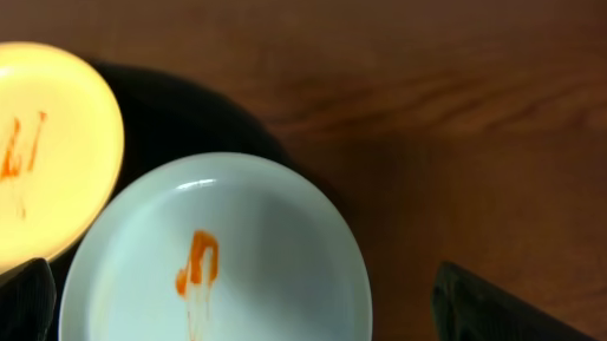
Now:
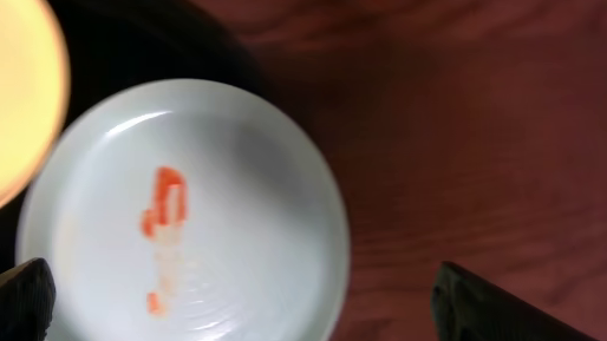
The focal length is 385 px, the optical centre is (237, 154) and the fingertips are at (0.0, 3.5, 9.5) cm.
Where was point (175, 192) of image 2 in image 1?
[209, 254]
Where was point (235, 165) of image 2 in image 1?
[264, 231]
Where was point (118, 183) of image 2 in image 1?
[158, 243]
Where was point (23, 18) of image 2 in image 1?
[92, 105]
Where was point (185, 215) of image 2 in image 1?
[217, 275]
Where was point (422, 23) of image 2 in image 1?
[427, 118]
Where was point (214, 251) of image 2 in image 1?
[242, 312]
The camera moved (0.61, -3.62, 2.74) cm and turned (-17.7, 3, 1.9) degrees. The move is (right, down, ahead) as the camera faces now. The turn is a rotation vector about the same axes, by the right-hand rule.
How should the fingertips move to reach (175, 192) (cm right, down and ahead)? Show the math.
Same point in image 1: (209, 254)
Lens distortion: small
With the camera's turn undone = (209, 254) rotated by (17.7, -3, -1.9) degrees = (191, 134)
Parallax in y = 134 - 192 = -58 px
Pixels from centre = 134 - 154 = -20 px
Depth = (focal length * move down - pixels from centre * move ahead) / parallax = (385 * (-3.62) - (-20) * 2.74) / (-58) = (-1393.7 - (-54.8)) / (-58) = -1338.9 / (-58) = 23.1 cm
Right of the camera = (x - centre x) * depth / focal length = (175 - 237) * 23.1 / 385 = -3.7 cm
Down from the camera = (y - centre y) * depth / focal length = (192 - 154) * 23.1 / 385 = 2.3 cm
From the fingertips = (right, down, depth) - fingertips = (-3.7, 2.3, 23.1) - (0.0, 3.5, 9.5) = (-3.7, -1.2, 13.6) cm
Between the fingers? no
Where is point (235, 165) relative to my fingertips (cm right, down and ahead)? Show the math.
Same point in image 1: (264, 231)
Lens distortion: small
With the camera's turn undone = (264, 231) rotated by (17.7, -3, -1.9) degrees = (244, 110)
Parallax in y = 110 - 165 = -55 px
Pixels from centre = 110 - 154 = -44 px
Depth = (focal length * move down - pixels from centre * move ahead) / parallax = (385 * (-3.62) - (-44) * 2.74) / (-55) = (-1393.7 - (-120.56)) / (-55) = -1273.14 / (-55) = 23.1 cm
Right of the camera = (x - centre x) * depth / focal length = (235 - 237) * 23.1 / 385 = -0.1 cm
Down from the camera = (y - centre y) * depth / focal length = (165 - 154) * 23.1 / 385 = 0.7 cm
From the fingertips = (right, down, depth) - fingertips = (-0.1, 0.7, 23.1) - (0.0, 3.5, 9.5) = (-0.1, -2.8, 13.6) cm
Between the fingers? no
